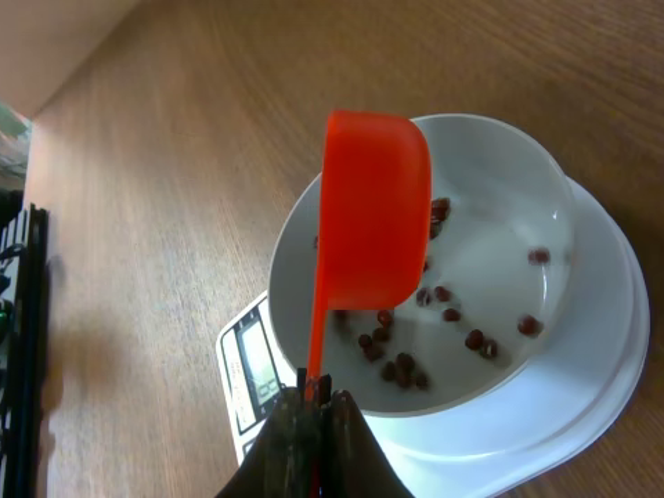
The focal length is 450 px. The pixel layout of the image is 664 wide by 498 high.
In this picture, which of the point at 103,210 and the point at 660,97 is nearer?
the point at 660,97

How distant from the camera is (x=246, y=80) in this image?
0.459 metres

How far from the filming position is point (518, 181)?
176 mm

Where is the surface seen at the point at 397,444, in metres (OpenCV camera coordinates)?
(0.028, 0.083, 0.191)

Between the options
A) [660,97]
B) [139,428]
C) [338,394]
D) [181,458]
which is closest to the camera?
[338,394]

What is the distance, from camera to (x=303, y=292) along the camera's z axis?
0.653 ft

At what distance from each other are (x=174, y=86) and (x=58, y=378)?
1.166ft

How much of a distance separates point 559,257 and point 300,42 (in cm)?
35.7

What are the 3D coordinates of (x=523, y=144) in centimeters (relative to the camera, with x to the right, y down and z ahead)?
(6.8, -3.7, 16.0)

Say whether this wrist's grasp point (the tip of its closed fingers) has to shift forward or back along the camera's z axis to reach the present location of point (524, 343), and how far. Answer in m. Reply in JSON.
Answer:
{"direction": "forward", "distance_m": 0.073}

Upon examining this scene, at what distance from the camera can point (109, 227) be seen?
48.0 centimetres

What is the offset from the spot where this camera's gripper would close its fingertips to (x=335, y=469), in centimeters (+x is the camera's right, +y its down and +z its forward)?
(0.2, -0.3, -3.1)

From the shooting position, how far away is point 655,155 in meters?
0.217

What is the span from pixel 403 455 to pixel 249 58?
424 millimetres

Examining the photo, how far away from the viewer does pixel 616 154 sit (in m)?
0.228

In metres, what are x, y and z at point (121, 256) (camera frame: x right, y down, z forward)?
(-0.209, 0.008, 0.440)

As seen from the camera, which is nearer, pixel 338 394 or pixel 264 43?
pixel 338 394

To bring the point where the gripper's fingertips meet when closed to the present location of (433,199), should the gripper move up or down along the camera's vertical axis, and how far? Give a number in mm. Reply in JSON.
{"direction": "up", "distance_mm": 58}

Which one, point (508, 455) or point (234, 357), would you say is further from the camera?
point (234, 357)

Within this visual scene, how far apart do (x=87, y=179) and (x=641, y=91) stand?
581 mm

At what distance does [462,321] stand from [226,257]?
217mm

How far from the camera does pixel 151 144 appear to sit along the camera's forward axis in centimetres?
51.2

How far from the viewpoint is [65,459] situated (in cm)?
35.3

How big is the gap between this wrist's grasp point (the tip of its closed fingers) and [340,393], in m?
0.009

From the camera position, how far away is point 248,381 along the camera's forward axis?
0.873 feet

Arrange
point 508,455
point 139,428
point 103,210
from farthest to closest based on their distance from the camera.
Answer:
point 103,210 → point 139,428 → point 508,455

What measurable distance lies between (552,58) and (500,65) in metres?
0.032
